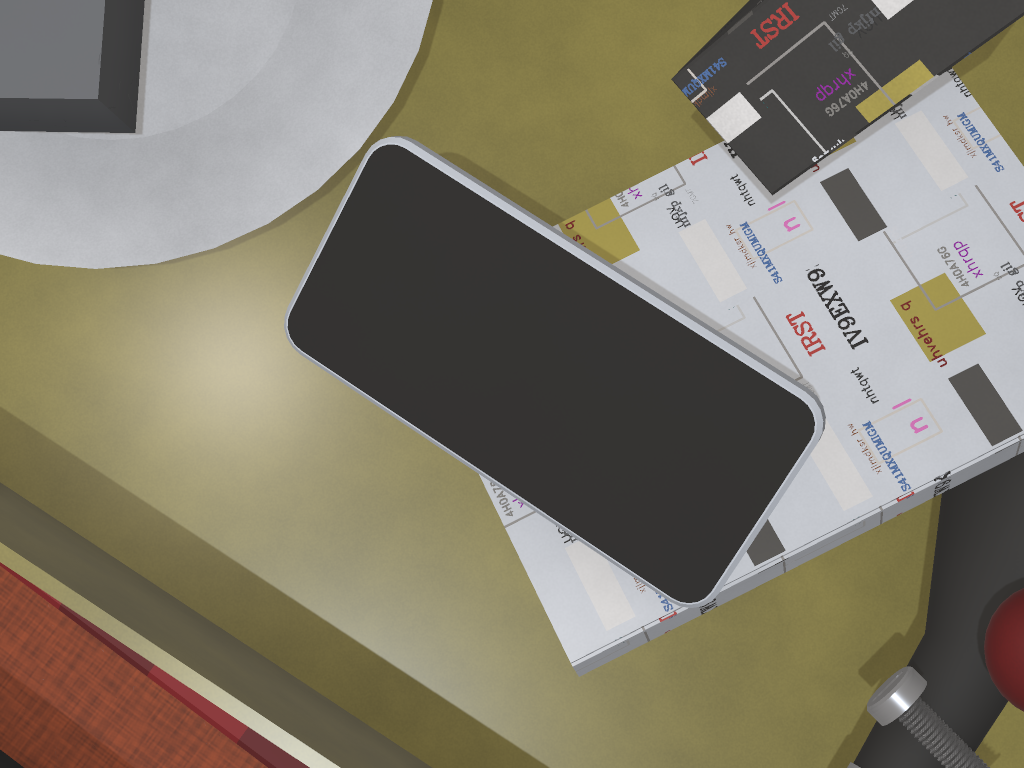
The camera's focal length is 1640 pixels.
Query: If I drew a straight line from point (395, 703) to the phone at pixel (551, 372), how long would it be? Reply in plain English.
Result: I'd say 147 mm.
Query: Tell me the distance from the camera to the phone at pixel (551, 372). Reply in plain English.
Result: 465 mm, roughly.
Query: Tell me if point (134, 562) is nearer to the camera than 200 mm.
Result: no
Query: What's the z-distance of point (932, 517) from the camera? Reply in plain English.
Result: About 557 mm from the camera.
